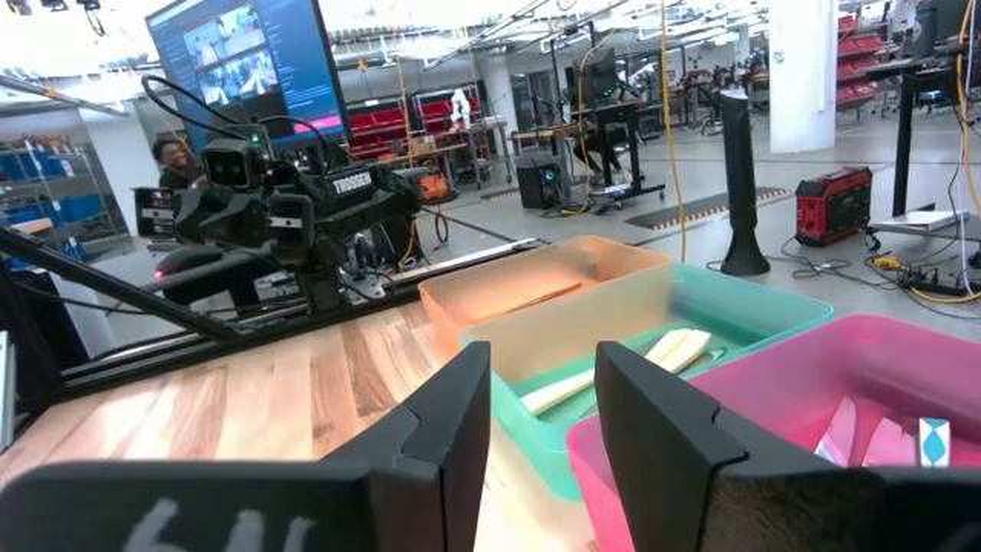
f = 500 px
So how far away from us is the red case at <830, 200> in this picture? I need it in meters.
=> 2.951 m
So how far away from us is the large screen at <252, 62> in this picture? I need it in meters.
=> 1.341 m
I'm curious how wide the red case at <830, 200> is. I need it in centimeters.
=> 46.9 cm
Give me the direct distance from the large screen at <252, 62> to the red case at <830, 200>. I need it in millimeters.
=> 3100 mm
